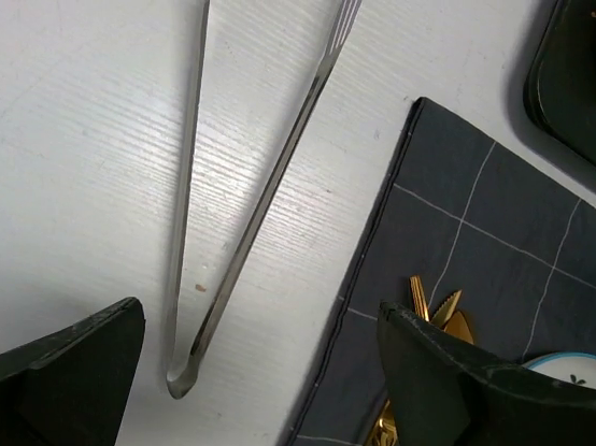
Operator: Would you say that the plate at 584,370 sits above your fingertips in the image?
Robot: No.
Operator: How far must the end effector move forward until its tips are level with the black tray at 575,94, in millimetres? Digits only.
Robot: 231
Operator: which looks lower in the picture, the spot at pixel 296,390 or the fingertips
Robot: The spot at pixel 296,390.
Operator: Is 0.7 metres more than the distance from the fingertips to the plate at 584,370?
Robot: Yes.
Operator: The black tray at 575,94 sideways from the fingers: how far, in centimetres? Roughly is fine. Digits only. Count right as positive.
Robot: +24
